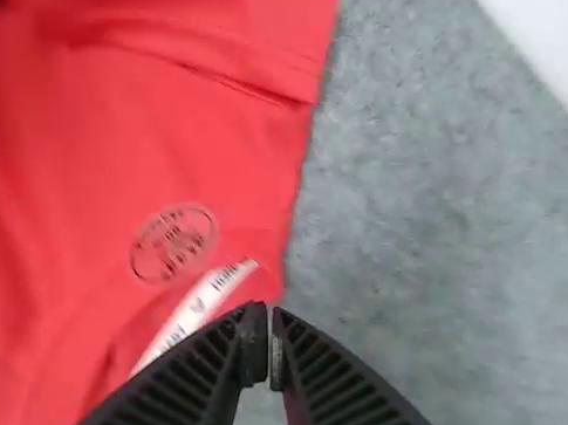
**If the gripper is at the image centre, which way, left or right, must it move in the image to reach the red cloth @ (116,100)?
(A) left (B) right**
(A) left

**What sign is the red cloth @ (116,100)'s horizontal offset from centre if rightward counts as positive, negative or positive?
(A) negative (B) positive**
(A) negative

